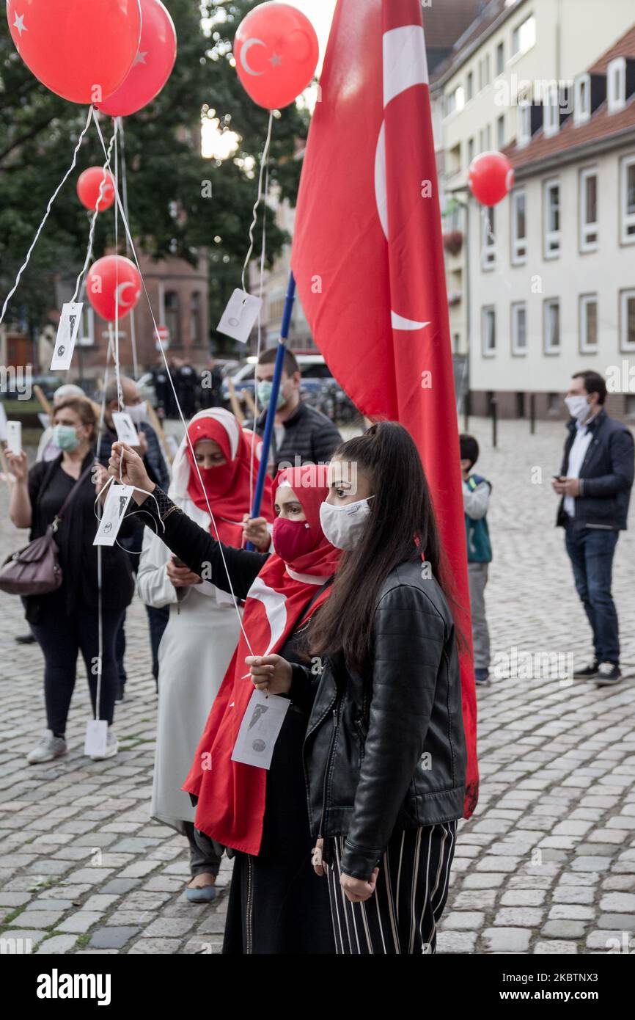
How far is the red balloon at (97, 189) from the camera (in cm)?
794.1
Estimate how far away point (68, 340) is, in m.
3.490
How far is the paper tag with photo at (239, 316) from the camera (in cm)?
448.0
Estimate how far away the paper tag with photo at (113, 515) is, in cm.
343.9
